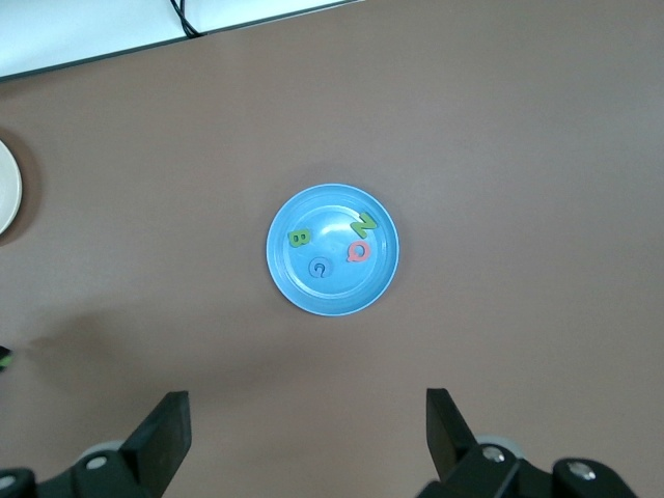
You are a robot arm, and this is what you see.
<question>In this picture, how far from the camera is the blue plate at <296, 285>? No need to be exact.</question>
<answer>61 centimeters or so.</answer>
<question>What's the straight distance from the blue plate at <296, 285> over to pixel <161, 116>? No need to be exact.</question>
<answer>Just about 34 centimeters.</answer>
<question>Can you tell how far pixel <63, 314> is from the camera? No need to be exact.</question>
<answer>Depth: 63 centimeters.</answer>
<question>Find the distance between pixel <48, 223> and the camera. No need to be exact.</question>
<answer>Roughly 62 centimeters.</answer>
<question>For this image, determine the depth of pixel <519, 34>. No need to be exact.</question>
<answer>Close to 62 centimeters.</answer>
